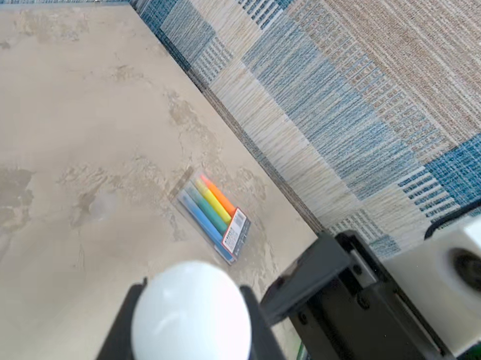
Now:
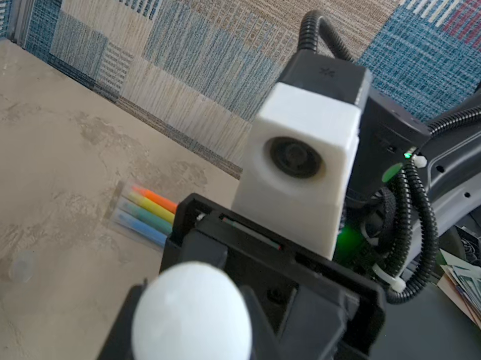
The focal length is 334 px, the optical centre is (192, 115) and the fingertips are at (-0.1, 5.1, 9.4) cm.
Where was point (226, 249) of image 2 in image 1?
[330, 275]
